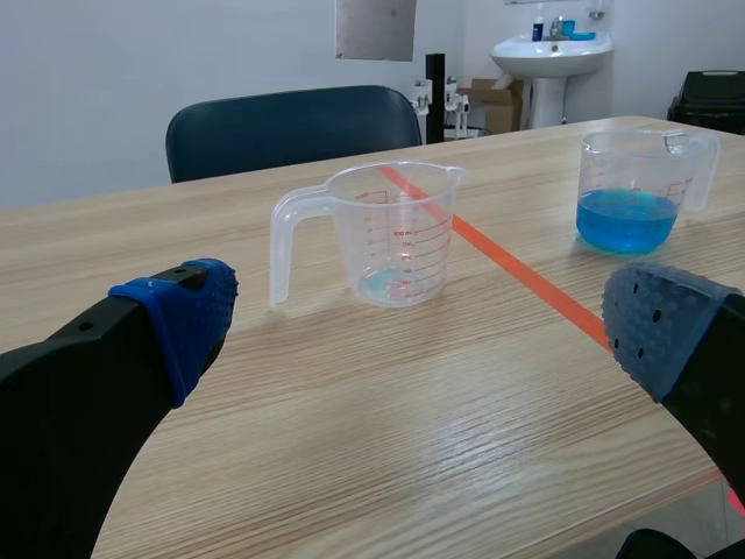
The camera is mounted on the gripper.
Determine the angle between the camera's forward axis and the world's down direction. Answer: 60°
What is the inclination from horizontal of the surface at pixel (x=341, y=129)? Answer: 58°
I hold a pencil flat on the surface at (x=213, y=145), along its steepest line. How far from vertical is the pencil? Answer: 25°
